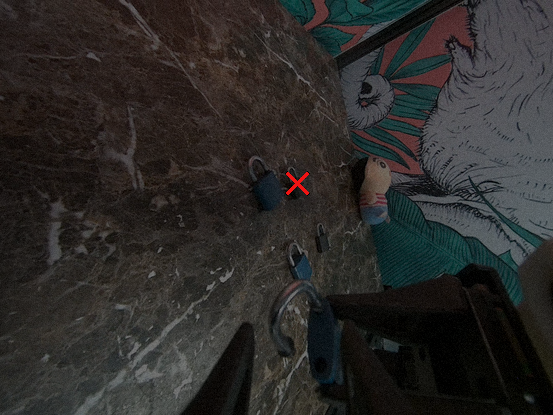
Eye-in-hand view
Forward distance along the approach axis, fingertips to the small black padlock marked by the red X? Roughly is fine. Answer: Around 12 inches forward.
